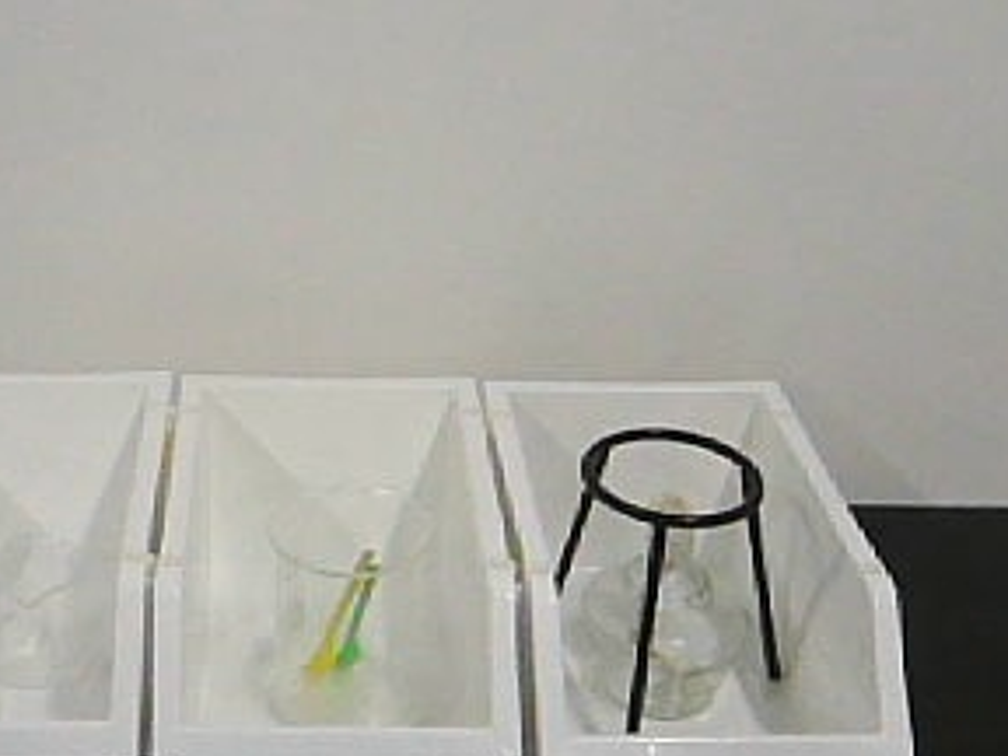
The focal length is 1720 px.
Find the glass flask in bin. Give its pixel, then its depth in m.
(694, 628), 0.856 m
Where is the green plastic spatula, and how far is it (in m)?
(351, 652), 0.826 m
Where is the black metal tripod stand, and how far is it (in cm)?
(593, 495), 89.9 cm
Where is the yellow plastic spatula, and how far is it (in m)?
(323, 659), 0.828 m
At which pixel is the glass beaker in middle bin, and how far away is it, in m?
(344, 642), 0.818 m
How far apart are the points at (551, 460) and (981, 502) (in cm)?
28.4
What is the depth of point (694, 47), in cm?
88.2
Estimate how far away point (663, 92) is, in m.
0.893
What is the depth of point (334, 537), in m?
0.919
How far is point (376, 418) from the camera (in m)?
0.897
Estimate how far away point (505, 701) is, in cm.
72.2
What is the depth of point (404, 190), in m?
0.921
